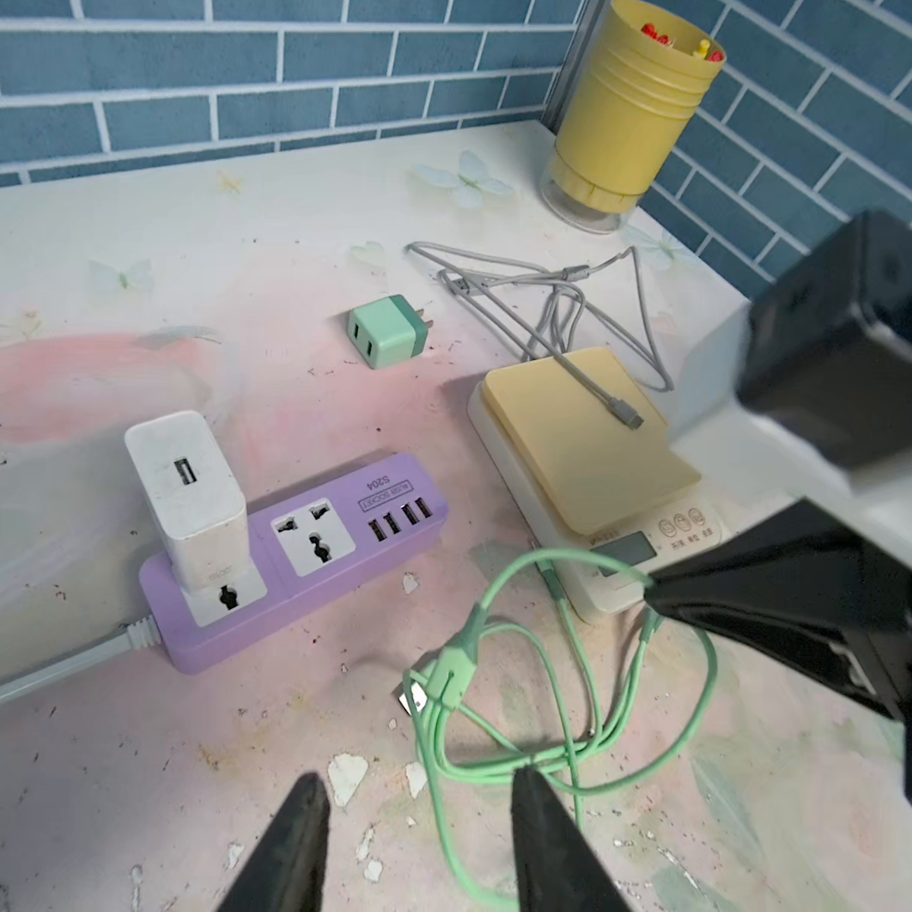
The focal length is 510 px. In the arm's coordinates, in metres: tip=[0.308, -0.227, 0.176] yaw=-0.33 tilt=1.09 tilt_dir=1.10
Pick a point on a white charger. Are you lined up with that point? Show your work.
White charger: pixel (188, 482)
Spot straight below the gripper: (322, 829)
Gap right in the picture ≈ -0.073 m
Gap up in the picture ≈ 0.106 m
Picture right, in the arm's axes = (cos(yaw), sin(yaw)) = (cos(-0.33), sin(-0.33)) = (0.946, -0.324)
Picture up, in the arm's axes = (-sin(yaw), cos(yaw)) = (0.324, 0.946)
Move = gap right · picture right + gap up · picture up = -0.073 · (0.946, -0.324) + 0.106 · (0.324, 0.946) = (-0.035, 0.124) m
Goal = tip + move = (0.308, -0.227) + (-0.035, 0.124) = (0.273, -0.103) m
Length of the move = √((-0.035)² + 0.124²) = 0.129 m
Lined up (within 0.02 m)? 0.129 ≥ 0.02, so no
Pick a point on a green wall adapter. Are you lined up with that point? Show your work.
Green wall adapter: pixel (387, 330)
Spot straight below the gripper: (322, 829)
Gap right in the picture ≈ 0.012 m
Gap up in the picture ≈ 0.279 m
Picture right, in the arm's axes = (cos(yaw), sin(yaw)) = (cos(-0.33), sin(-0.33)) = (0.946, -0.324)
Picture up, in the arm's axes = (-sin(yaw), cos(yaw)) = (0.324, 0.946)
Move = gap right · picture right + gap up · picture up = 0.012 · (0.946, -0.324) + 0.279 · (0.324, 0.946) = (0.102, 0.260) m
Goal = tip + move = (0.308, -0.227) + (0.102, 0.260) = (0.410, 0.033) m
Length of the move = √(0.102² + 0.260²) = 0.279 m
Lined up (within 0.02 m)? 0.279 ≥ 0.02, so no
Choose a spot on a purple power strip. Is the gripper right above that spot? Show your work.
Purple power strip: pixel (330, 546)
Spot straight below the gripper: (322, 829)
Gap right in the picture ≈ -0.012 m
Gap up in the picture ≈ 0.114 m
Picture right, in the arm's axes = (cos(yaw), sin(yaw)) = (cos(-0.33), sin(-0.33)) = (0.946, -0.324)
Picture up, in the arm's axes = (-sin(yaw), cos(yaw)) = (0.324, 0.946)
Move = gap right · picture right + gap up · picture up = -0.012 · (0.946, -0.324) + 0.114 · (0.324, 0.946) = (0.026, 0.112) m
Goal = tip + move = (0.308, -0.227) + (0.026, 0.112) = (0.334, -0.115) m
Length of the move = √(0.026² + 0.112²) = 0.115 m
Lined up (within 0.02 m)? 0.115 ≥ 0.02, so no
